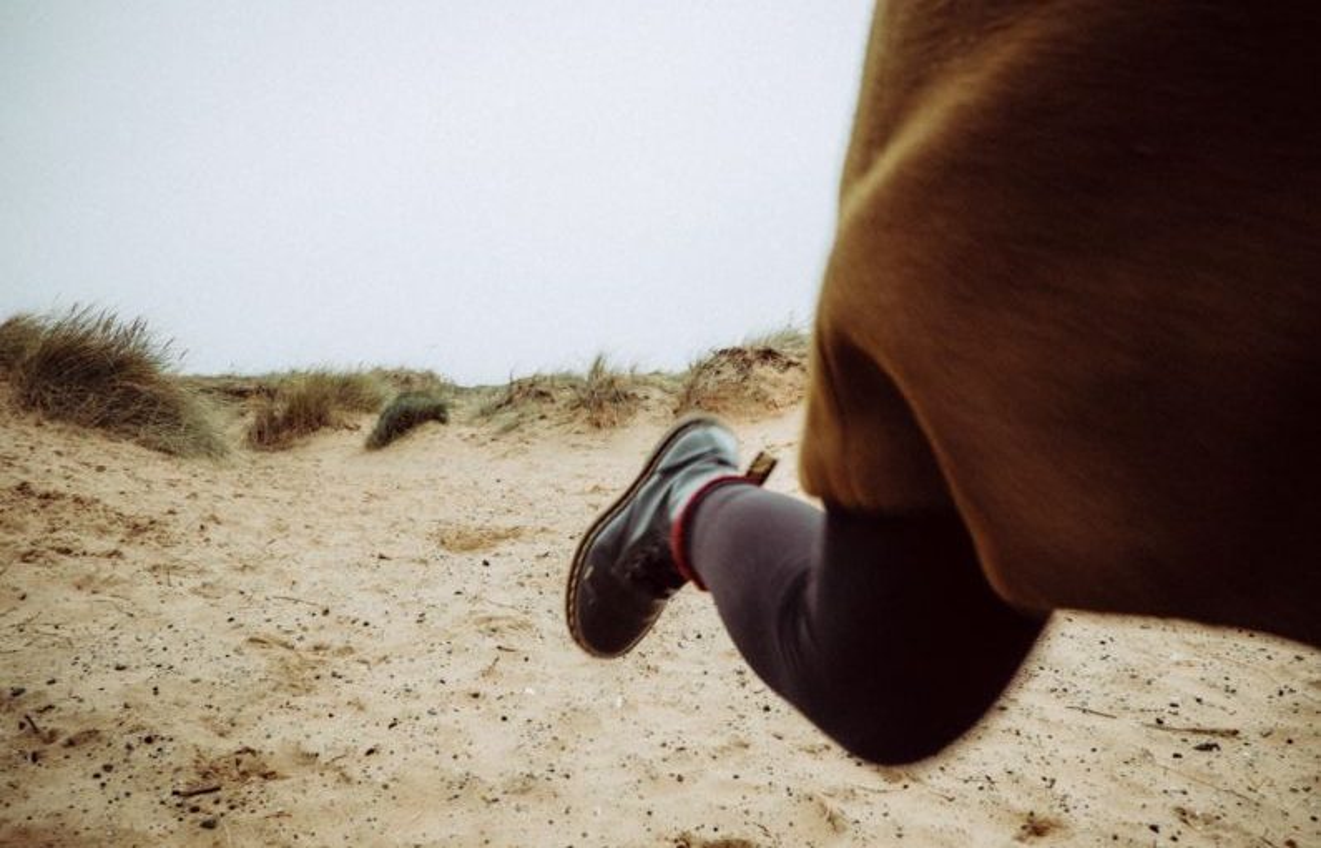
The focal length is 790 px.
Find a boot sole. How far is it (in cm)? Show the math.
Position in the image: (608, 517)
Opposite edges: (570, 636), (685, 416)
Span in pixels = sqrt((685 - 570)^2 + (636 - 416)^2) = 248 px
True span ≈ 26.2 cm
Depth = focal length * true span / span in pixels = 790 * 26.2 / 248 = 83.5 cm
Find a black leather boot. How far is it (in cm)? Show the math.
Position in the image: (645, 536)
Opposite edges: (580, 645), (718, 421)
Span in pixels = sqrt((718 - 580)^2 + (645 - 421)^2) = 263 px
True span ≈ 25.8 cm
Depth = focal length * true span / span in pixels = 790 * 25.8 / 263 = 77.5 cm
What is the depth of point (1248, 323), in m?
0.296
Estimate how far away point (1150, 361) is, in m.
0.310
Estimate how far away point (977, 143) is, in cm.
31.5
